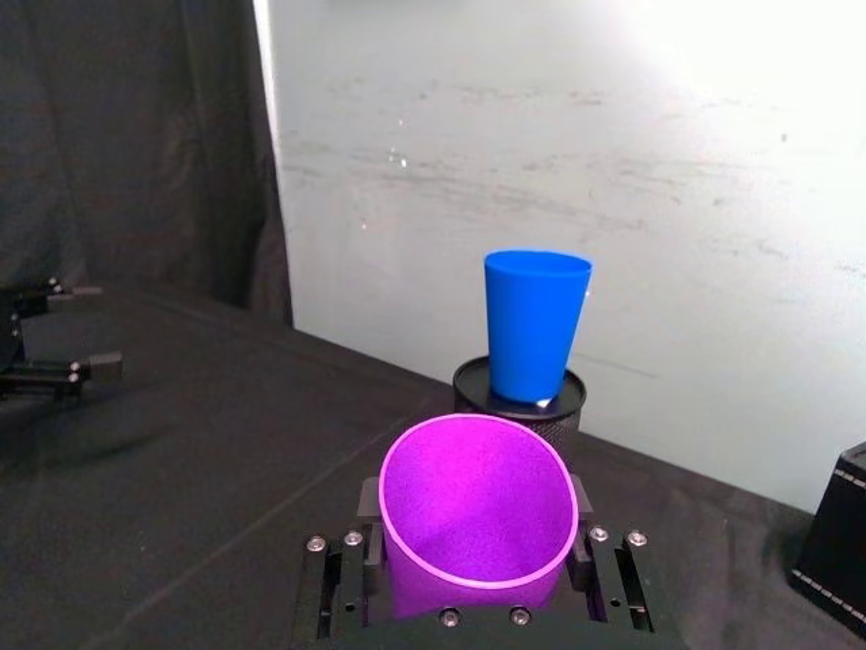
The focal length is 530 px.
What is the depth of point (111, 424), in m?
0.447
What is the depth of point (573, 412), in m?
0.313
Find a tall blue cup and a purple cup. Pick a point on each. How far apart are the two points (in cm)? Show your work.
Tall blue cup: pixel (536, 287), depth: about 29.0 cm
Purple cup: pixel (476, 494), depth: about 17.0 cm
Gap in the image plane: about 8.6 cm
Depth gap = 29.0 - 17.0 = 12.0 cm
Straight-line distance = sqrt(gap in the image plane^2 + depth gap^2) = sqrt(8.6^2 + 12.0^2) = 14.8 cm
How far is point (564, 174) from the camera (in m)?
0.690
